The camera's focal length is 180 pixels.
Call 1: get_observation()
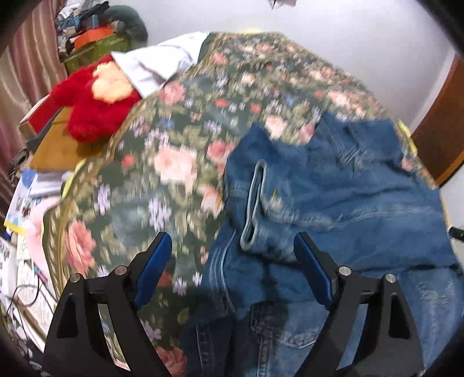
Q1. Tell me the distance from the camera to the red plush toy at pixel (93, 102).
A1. 0.25 meters

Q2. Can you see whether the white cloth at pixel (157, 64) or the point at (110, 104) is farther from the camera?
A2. the white cloth at pixel (157, 64)

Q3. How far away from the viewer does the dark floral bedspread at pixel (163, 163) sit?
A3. 0.18 meters

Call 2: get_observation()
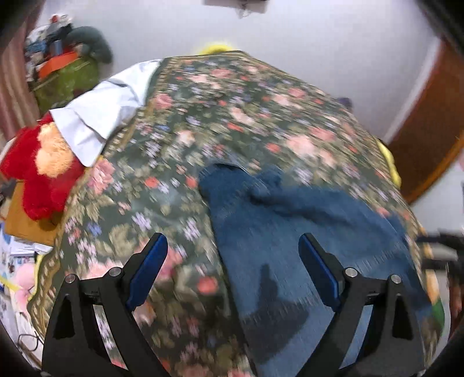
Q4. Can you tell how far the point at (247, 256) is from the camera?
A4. 0.20 meters

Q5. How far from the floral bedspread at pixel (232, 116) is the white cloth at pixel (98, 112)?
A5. 0.34 meters

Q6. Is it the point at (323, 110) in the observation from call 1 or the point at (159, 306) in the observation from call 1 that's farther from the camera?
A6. the point at (323, 110) in the observation from call 1

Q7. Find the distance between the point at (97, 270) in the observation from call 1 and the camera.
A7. 0.12 meters

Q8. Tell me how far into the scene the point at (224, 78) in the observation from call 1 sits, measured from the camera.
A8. 0.30 meters

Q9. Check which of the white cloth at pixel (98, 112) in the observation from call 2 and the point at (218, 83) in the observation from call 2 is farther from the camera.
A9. the point at (218, 83) in the observation from call 2

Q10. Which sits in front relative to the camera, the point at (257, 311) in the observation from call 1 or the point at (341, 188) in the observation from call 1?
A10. the point at (257, 311) in the observation from call 1

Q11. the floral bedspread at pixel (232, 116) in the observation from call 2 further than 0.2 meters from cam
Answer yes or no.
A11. yes

